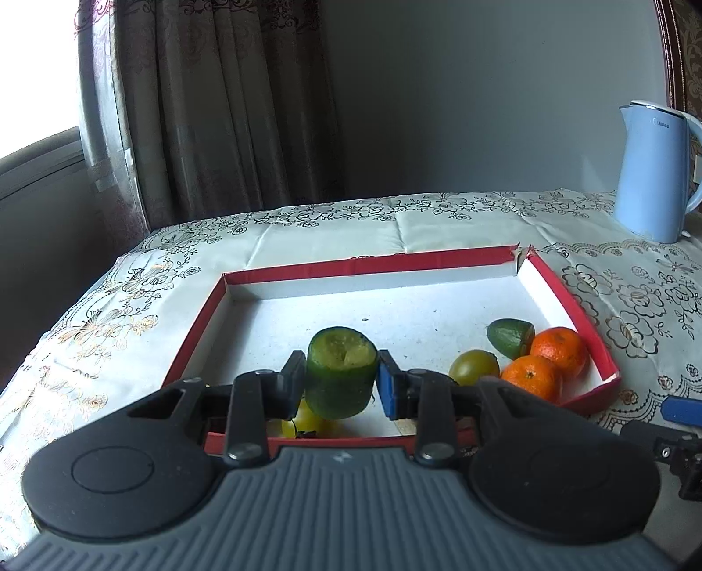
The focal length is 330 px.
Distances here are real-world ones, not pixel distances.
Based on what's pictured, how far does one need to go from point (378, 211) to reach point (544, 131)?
784 mm

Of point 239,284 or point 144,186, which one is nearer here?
point 239,284

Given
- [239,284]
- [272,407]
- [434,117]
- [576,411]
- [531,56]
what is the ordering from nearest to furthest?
[272,407] → [576,411] → [239,284] → [531,56] → [434,117]

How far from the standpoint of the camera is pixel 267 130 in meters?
0.855

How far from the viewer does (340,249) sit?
417mm

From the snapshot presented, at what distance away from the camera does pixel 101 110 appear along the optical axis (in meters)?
0.497

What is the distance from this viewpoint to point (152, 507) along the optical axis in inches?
1.55

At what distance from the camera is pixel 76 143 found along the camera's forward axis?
21.07 inches

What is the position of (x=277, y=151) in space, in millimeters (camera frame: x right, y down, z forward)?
(-189, -374, 901)

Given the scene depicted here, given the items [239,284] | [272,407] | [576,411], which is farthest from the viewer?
[239,284]

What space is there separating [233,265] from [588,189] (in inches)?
43.77

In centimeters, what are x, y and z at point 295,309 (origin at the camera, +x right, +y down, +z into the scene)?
(-4.3, 2.9, 30.9)

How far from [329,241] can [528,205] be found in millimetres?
359

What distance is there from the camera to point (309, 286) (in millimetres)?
324

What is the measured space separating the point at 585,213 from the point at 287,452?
2.038 ft

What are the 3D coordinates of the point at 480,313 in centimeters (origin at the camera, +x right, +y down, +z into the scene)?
(12.5, 3.1, 27.5)

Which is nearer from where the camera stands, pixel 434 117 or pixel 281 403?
pixel 281 403

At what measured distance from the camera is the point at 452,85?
0.926 metres

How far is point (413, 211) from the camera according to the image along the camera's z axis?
497 mm

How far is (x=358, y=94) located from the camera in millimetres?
1089

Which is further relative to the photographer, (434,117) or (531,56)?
(434,117)

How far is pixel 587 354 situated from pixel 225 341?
300 mm

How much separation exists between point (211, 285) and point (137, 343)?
11.8cm
